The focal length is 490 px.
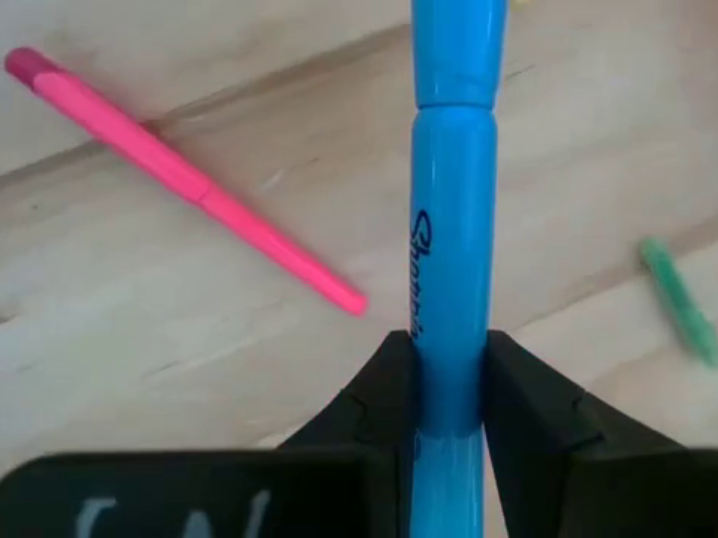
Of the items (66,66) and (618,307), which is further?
(618,307)

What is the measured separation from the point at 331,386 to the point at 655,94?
7.63 inches

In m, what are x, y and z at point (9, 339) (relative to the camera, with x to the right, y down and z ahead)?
(-0.139, 0.028, 0.206)

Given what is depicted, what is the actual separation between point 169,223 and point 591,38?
7.10 inches

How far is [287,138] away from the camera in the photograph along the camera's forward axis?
19.1cm

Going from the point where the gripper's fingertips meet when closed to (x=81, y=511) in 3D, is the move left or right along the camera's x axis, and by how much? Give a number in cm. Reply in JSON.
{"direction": "left", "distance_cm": 4.2}

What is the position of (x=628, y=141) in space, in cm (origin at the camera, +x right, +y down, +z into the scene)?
(11.5, -5.5, 19.6)

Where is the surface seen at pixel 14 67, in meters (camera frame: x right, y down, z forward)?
(-0.104, -0.061, 0.158)

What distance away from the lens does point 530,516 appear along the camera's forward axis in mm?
69

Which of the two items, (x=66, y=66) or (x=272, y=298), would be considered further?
(x=272, y=298)

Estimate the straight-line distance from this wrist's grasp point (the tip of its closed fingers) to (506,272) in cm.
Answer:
11.5

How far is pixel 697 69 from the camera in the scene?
0.189 metres

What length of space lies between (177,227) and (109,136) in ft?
0.141

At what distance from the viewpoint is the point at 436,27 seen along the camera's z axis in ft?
0.270

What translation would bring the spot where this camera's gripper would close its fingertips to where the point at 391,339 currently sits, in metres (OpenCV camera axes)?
(-0.014, -0.005, -0.007)

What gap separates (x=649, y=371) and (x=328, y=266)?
17.7cm

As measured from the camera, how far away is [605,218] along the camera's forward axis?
0.208 metres

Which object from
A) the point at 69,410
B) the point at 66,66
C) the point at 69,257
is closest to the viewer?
the point at 66,66

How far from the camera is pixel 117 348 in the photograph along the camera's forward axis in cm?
21.4

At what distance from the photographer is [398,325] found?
22.8 centimetres

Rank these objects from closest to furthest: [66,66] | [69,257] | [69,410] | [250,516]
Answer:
[250,516]
[66,66]
[69,257]
[69,410]

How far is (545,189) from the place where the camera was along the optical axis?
0.659ft

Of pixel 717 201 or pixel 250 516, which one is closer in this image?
pixel 250 516

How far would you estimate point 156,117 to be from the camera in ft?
0.599

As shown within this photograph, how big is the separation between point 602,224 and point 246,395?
18.1 centimetres

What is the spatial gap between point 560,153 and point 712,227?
9.2cm

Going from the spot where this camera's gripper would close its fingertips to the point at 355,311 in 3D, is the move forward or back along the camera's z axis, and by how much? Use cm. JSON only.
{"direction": "forward", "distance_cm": 9.9}
